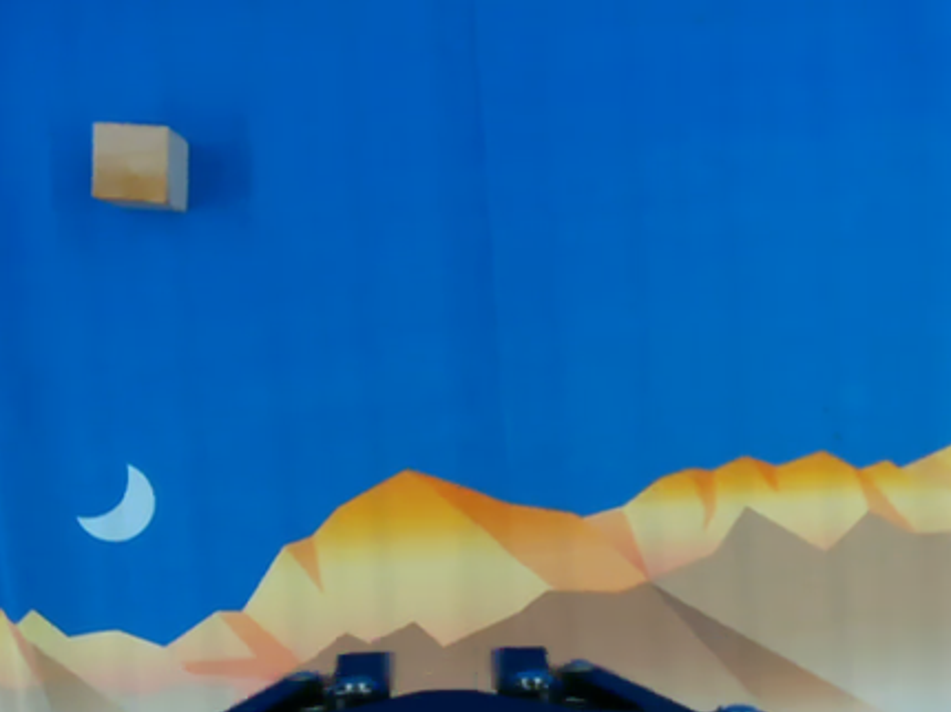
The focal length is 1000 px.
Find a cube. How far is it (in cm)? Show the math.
Location: (140, 151)
Opposite edges: (93, 163), (186, 169)
Size in pixels = √((186 - 93)² + (169 - 163)²) = 93 px
True size ≈ 3.7 cm
Depth = focal length · true size / size in pixels = 1000 · 3.7 / 93 = 39.8 cm
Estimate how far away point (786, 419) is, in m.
0.441
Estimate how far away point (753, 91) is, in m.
0.430
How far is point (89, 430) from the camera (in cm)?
45.2
